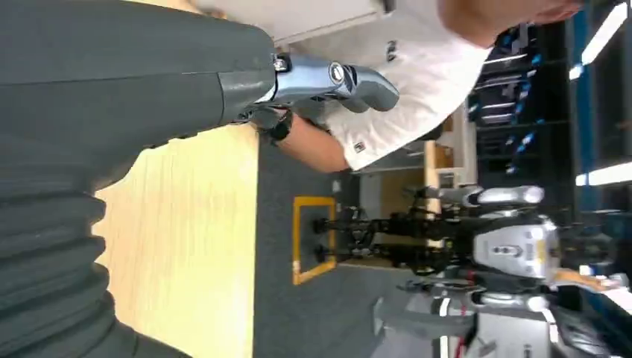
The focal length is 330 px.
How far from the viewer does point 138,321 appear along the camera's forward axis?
375mm

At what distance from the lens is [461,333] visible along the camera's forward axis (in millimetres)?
3094

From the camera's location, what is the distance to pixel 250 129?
22.86 inches
